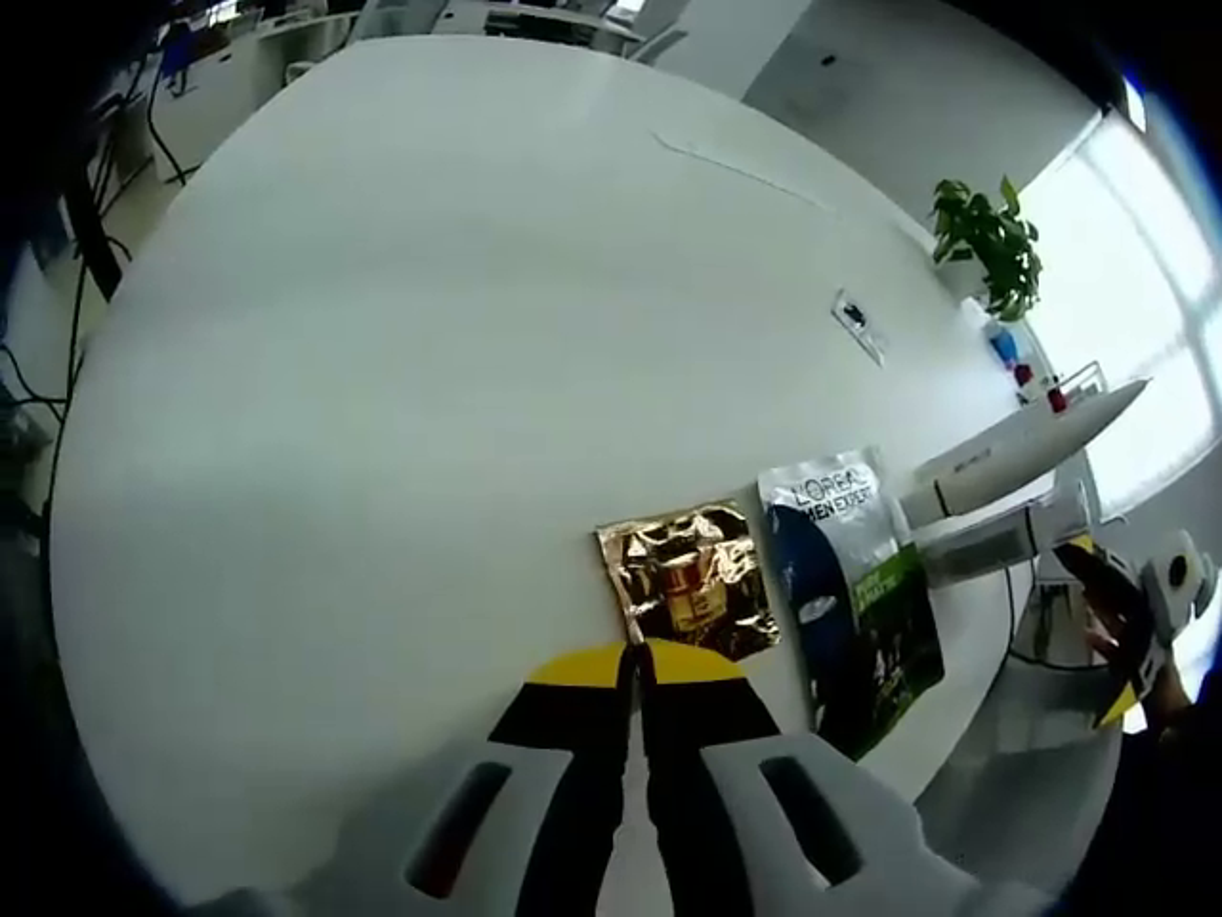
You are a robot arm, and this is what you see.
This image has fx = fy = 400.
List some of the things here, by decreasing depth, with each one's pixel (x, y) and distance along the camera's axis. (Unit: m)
1. small white packet: [846, 308]; 0.288 m
2. L'Oreal face mask pouch: [856, 595]; 0.161 m
3. gold foil packet: [694, 575]; 0.141 m

